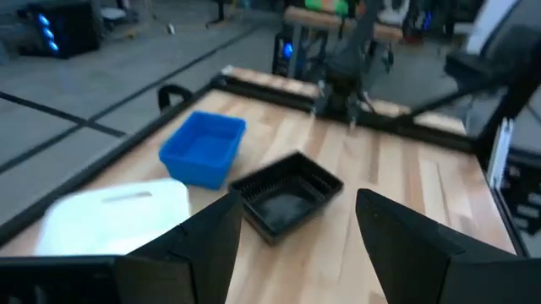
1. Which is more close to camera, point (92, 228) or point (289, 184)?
Point (92, 228)
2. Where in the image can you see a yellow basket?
I can't find the yellow basket in this picture.
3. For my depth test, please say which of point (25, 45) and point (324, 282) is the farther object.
Point (25, 45)
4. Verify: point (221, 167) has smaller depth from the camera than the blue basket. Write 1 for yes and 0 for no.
1
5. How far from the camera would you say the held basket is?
The camera can't see the held basket from here.
